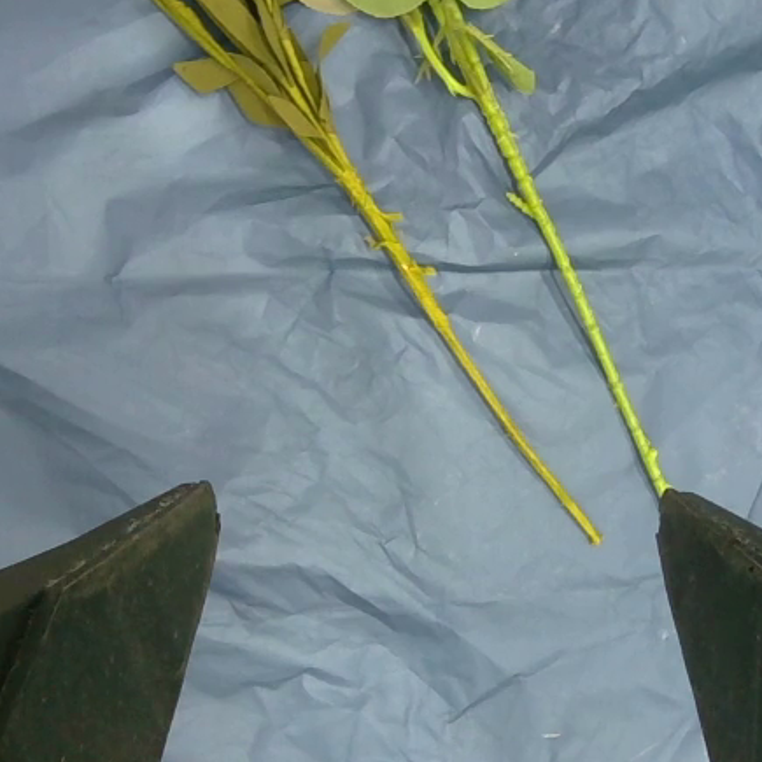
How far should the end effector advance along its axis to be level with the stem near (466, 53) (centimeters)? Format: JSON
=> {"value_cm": 20.1}
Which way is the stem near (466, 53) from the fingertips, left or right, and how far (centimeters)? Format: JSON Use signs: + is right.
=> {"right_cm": 1.1}
